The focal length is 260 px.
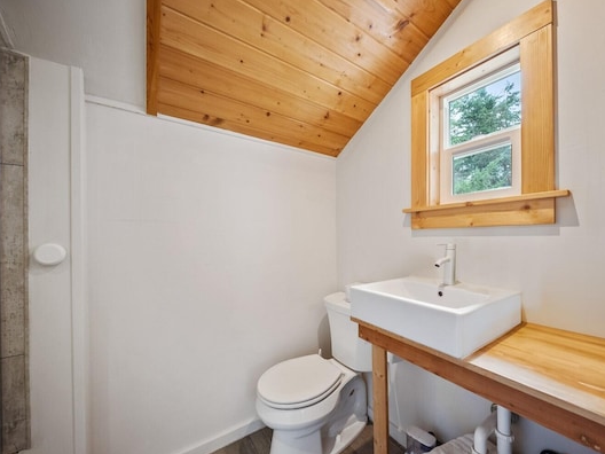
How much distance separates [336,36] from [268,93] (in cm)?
42

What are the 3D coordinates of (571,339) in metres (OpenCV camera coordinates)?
(0.89, 0.37, 0.75)

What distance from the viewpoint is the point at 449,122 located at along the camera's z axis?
4.30 feet

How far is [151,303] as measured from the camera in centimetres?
135

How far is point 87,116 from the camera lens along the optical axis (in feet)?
4.14

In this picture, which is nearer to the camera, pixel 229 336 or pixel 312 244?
pixel 229 336

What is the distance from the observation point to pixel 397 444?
1382 millimetres

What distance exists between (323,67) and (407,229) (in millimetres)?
949

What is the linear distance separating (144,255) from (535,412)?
1564 mm

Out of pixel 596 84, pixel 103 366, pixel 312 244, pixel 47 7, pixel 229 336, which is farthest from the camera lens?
pixel 312 244

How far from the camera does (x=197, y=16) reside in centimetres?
108

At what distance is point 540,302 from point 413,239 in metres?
0.60

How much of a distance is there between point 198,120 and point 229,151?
211 millimetres

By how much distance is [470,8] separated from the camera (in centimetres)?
114

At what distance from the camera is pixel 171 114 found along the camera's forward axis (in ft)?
4.63

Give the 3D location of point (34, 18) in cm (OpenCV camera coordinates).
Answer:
(-94, -73, 105)

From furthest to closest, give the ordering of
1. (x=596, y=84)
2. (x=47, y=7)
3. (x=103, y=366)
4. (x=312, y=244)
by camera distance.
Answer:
(x=312, y=244), (x=103, y=366), (x=47, y=7), (x=596, y=84)

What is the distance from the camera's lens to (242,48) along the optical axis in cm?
122

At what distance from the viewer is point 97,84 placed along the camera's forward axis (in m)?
1.25

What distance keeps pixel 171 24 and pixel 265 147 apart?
707mm

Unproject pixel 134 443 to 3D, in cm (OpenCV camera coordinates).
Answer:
(-79, 103, 128)

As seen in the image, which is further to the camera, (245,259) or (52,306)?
(245,259)

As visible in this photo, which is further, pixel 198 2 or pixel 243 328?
pixel 243 328
